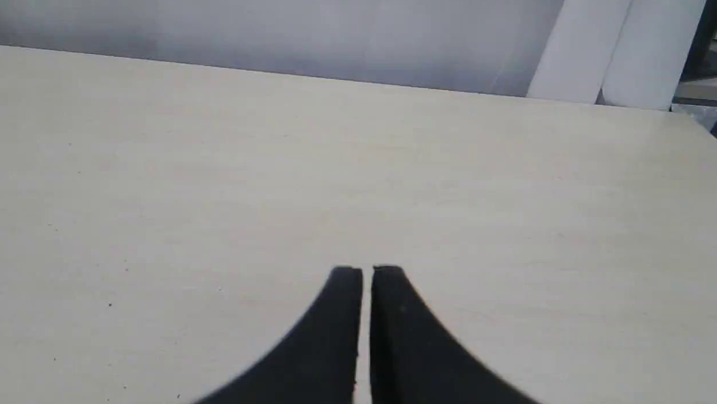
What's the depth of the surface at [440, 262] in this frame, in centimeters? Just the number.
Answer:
39.9
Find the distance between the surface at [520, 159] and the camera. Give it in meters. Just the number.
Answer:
0.555
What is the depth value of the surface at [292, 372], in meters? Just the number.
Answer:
0.072
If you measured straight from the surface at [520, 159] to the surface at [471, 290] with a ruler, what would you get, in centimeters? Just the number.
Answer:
22.8
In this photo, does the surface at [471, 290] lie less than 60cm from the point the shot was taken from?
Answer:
yes
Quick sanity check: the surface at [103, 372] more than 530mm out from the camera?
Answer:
no
